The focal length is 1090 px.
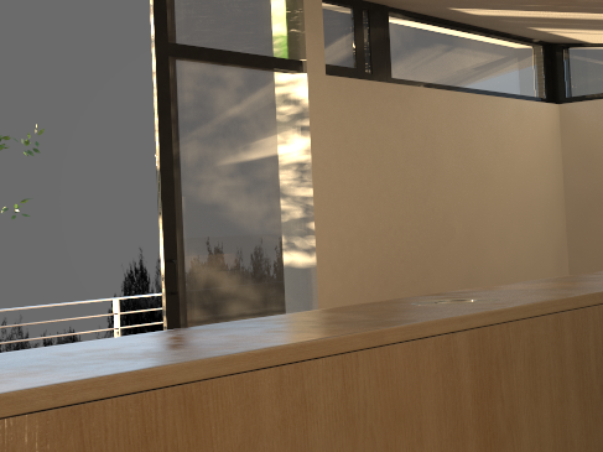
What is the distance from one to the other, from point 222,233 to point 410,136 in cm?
174

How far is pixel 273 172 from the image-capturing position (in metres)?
5.84

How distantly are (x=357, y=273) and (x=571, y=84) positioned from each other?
299 cm

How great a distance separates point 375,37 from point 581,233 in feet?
8.48

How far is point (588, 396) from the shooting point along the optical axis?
1.74 metres

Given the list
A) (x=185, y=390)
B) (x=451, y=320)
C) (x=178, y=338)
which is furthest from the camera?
(x=451, y=320)

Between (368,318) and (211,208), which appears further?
(211,208)

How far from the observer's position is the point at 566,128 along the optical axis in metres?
8.25

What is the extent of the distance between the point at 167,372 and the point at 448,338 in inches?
19.4

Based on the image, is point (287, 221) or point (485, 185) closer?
point (287, 221)

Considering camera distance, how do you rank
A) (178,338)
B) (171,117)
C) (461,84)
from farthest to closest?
(461,84)
(171,117)
(178,338)

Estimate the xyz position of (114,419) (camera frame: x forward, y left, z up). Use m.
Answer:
(1.02, 0.17, -0.18)

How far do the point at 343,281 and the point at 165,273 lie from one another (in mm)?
1318

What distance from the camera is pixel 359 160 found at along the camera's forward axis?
6.37 metres

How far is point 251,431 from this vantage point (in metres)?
1.16

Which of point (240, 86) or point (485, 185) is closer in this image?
point (240, 86)

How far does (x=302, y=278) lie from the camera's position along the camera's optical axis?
19.7 feet

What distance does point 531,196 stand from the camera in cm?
791

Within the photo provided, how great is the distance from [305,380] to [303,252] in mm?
4789

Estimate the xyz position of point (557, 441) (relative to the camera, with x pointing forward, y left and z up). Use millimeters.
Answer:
(1655, -387, -325)

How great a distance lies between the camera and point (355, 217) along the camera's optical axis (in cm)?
632

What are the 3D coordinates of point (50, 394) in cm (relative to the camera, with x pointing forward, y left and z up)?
(97, 22, -15)

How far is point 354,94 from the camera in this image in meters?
6.36
